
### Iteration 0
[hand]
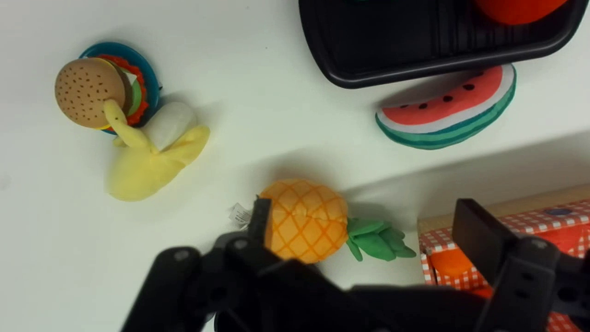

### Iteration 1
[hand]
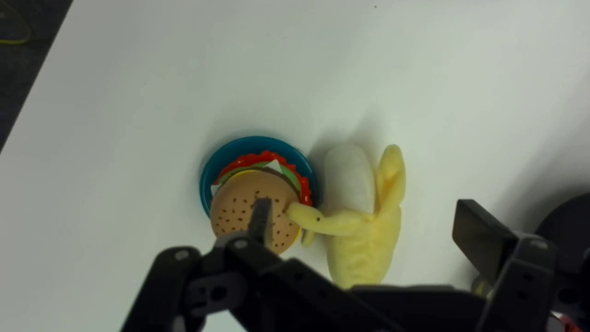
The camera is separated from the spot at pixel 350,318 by seven centimetres.
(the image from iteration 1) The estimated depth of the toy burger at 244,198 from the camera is twenty-three centimetres.
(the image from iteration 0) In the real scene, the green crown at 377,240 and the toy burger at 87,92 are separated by thirty-one centimetres, point to point.
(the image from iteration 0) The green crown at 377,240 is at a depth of thirty-four centimetres.
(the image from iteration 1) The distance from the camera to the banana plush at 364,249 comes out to twenty-five centimetres.
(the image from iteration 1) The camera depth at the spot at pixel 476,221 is fourteen centimetres.
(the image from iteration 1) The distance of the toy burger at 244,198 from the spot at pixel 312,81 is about eleven centimetres.
